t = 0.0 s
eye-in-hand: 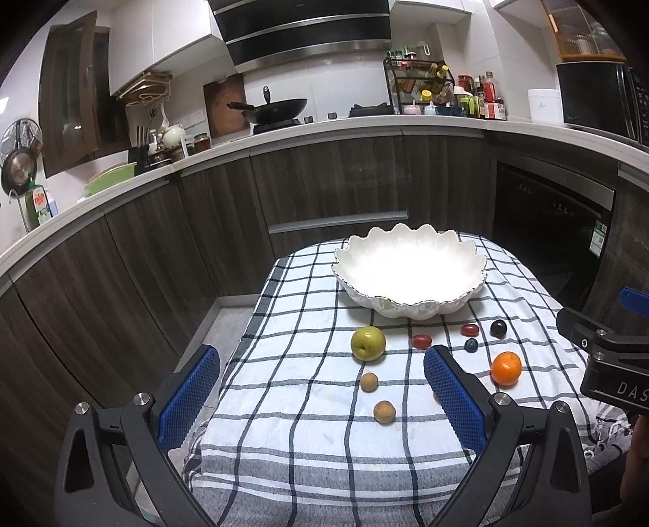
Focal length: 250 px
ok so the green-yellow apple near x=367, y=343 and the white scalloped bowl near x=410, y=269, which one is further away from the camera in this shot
the white scalloped bowl
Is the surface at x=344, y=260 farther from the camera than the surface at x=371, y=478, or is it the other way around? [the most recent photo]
the surface at x=344, y=260
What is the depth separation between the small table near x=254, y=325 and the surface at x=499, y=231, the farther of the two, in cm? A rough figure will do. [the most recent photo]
~42 centimetres
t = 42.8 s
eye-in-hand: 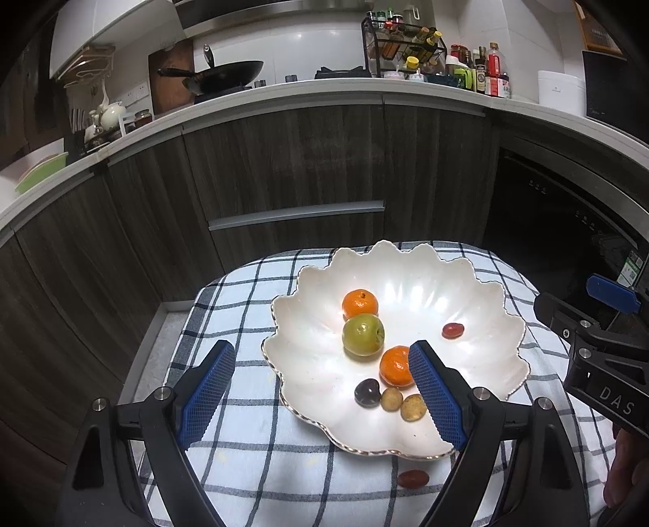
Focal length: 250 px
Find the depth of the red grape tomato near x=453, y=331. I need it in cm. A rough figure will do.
~27 centimetres
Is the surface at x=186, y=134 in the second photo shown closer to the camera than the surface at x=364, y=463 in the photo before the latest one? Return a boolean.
false
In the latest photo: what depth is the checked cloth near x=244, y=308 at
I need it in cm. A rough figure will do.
~36 centimetres
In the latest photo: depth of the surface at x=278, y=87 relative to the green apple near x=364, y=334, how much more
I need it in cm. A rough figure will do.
~25 centimetres
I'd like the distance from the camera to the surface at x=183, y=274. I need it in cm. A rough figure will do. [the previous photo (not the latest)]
~98 centimetres
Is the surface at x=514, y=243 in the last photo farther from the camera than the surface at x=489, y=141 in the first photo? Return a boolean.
false
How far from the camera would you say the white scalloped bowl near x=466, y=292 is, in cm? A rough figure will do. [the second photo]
~29 centimetres
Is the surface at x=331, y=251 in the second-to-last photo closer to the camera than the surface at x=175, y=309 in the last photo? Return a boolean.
true
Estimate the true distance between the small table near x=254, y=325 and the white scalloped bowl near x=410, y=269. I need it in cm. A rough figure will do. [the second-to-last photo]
~33 centimetres
